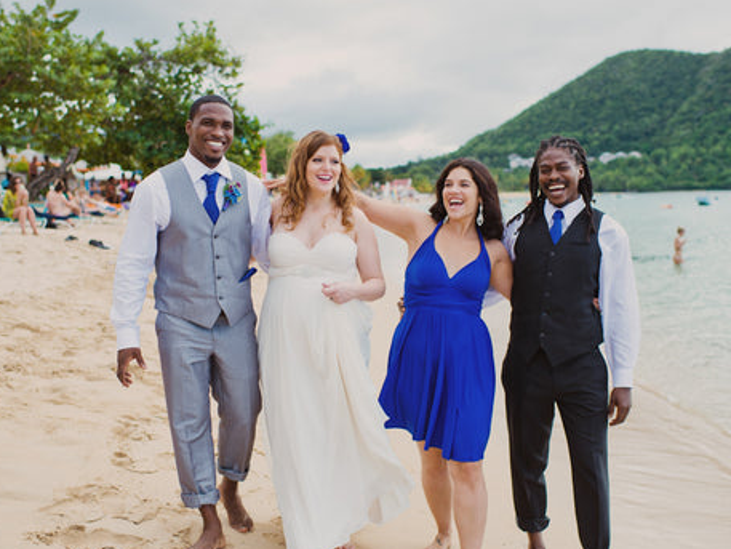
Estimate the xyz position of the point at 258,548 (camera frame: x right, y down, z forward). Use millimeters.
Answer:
(-582, 1486, 3468)

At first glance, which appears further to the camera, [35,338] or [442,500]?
[35,338]

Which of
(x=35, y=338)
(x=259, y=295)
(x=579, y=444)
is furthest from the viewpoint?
(x=259, y=295)

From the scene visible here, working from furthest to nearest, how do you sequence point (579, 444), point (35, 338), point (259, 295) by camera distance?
point (259, 295)
point (35, 338)
point (579, 444)

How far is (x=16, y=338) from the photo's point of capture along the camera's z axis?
21.6 feet

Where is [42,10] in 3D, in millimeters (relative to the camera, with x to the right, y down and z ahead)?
(-11219, -9162, 22307)

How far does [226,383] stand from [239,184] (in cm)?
107

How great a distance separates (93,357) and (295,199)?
3920 mm

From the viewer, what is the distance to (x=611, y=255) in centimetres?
324

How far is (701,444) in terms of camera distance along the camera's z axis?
6.67 metres

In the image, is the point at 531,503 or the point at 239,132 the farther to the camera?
the point at 239,132

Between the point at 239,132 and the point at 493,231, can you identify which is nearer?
the point at 493,231

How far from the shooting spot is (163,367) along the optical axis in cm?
333

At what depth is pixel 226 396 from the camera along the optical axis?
344 centimetres

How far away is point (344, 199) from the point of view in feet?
11.8

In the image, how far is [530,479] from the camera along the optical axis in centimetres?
344

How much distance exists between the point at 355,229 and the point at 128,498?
6.79 feet

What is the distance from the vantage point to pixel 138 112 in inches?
620

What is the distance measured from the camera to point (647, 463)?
589 cm

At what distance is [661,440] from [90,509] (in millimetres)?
5457

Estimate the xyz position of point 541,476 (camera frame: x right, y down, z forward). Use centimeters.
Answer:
(94, 108, 349)

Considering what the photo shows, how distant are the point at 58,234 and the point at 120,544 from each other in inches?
571

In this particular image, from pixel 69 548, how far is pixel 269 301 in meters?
1.57
